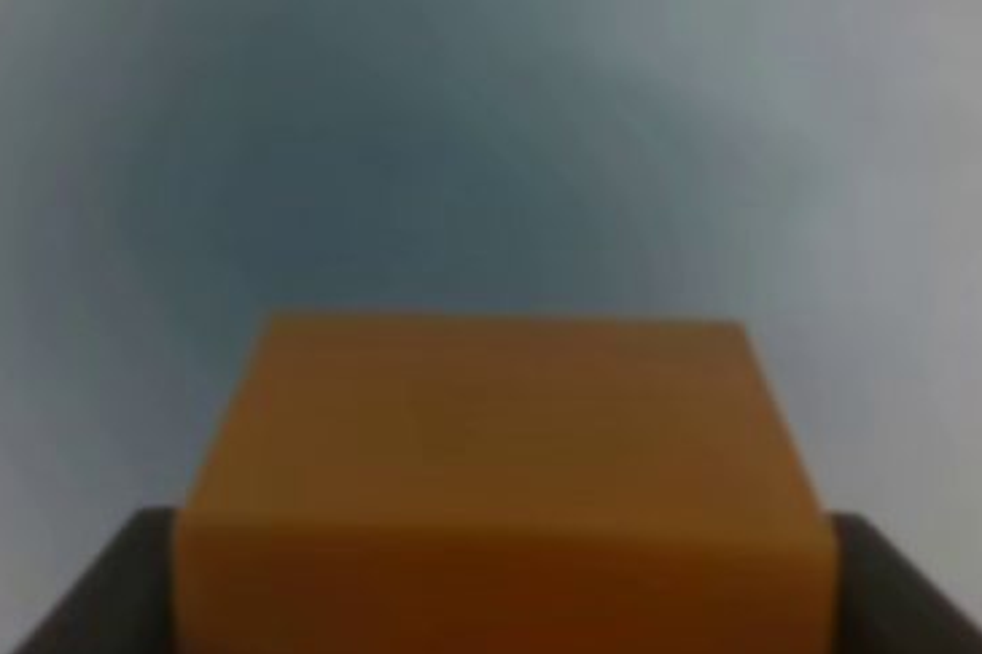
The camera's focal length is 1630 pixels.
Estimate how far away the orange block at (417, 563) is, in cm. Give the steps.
Actual span ≈ 4.2 cm
Opposite edges: (176, 563), (835, 563)
Apparent span = 835 - 176 = 659 px
Depth = focal length · actual span / apparent span = 1630 · 4.2 / 659 = 10.4 cm
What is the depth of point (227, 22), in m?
0.258
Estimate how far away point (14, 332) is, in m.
0.267
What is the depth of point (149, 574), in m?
0.107
